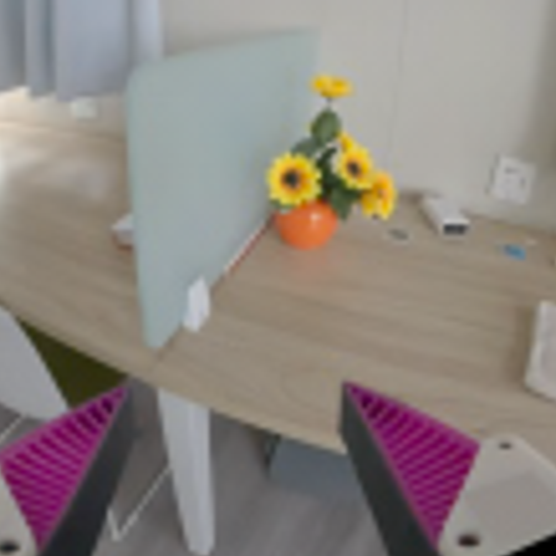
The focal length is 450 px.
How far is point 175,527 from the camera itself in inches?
43.52

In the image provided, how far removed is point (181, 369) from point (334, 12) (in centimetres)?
70.5

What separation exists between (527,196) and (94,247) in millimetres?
855

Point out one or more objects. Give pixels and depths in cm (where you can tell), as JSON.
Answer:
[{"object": "pale upright panel", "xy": [196, 165], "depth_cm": 47.1}, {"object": "long wooden table", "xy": [130, 308]}, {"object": "white table leg", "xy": [191, 471], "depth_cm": 73.0}]

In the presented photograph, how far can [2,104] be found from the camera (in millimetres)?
1188

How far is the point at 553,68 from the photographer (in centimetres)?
67.2

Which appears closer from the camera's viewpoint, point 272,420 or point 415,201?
point 272,420

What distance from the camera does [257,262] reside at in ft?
2.28

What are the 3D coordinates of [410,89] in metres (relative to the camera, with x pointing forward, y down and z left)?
(0.798, -0.362, -0.269)

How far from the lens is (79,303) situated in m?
0.58

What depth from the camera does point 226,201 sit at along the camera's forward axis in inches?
22.95

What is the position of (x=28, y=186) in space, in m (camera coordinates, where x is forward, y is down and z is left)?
(0.850, -0.189, 0.543)

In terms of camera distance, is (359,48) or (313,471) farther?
(313,471)

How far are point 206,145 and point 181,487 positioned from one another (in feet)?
2.12

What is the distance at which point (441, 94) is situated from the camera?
0.78 metres

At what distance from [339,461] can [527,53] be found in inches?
42.81

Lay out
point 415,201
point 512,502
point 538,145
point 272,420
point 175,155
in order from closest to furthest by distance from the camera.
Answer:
point 512,502, point 175,155, point 272,420, point 538,145, point 415,201

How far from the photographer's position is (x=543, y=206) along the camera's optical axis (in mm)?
832
